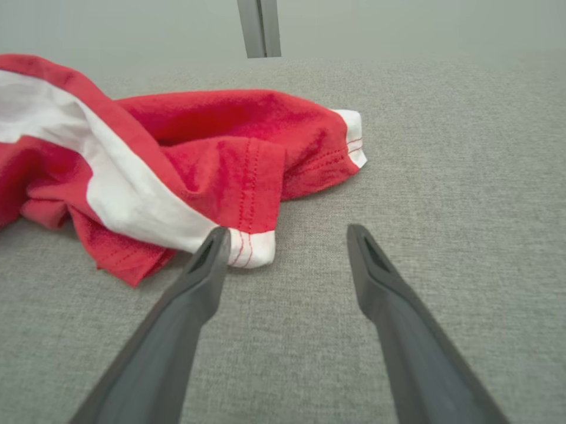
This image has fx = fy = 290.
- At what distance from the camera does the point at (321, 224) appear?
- about 153 mm
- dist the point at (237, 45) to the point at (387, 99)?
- about 502 mm
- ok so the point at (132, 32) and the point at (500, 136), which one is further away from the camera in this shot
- the point at (132, 32)
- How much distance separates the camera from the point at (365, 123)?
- about 210 mm
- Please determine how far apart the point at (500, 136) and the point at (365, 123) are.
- about 87 mm
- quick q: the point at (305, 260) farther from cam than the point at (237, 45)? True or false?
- false
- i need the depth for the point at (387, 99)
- about 232 mm
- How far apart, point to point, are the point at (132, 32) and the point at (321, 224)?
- about 708 mm
